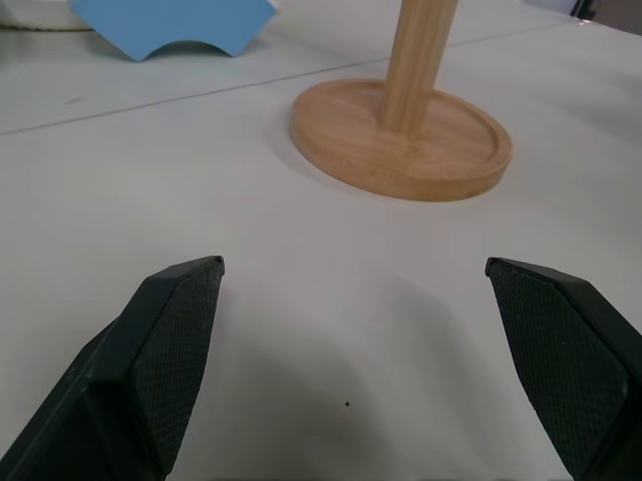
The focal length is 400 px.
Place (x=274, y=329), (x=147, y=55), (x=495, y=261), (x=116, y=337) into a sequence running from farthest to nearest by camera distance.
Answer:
(x=147, y=55) > (x=274, y=329) > (x=495, y=261) > (x=116, y=337)

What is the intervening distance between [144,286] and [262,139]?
162 millimetres

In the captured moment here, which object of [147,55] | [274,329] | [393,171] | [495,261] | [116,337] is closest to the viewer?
[116,337]

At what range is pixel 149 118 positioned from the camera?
0.731ft

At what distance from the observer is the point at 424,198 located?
0.195 metres

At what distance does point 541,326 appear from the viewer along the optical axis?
7.9 centimetres

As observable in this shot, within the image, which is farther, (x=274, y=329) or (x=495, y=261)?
(x=274, y=329)

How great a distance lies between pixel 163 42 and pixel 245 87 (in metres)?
0.068

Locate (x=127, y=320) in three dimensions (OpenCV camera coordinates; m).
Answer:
(-0.033, 0.013, 0.066)

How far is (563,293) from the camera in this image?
0.237 ft

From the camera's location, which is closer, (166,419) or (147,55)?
(166,419)

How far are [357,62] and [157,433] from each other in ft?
1.080

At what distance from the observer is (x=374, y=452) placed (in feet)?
0.337

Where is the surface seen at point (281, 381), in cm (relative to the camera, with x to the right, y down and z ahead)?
(-1.1, 4.0, 11.3)

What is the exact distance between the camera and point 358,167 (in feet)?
0.640

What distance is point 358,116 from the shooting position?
229mm

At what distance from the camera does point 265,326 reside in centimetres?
12.6

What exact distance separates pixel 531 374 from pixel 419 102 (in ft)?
0.553

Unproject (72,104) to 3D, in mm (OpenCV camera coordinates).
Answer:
(-143, -79, 224)

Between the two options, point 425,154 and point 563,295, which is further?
point 425,154

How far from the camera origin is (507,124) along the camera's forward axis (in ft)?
0.919

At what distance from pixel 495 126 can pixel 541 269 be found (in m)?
0.175

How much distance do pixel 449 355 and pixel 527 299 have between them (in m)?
0.045
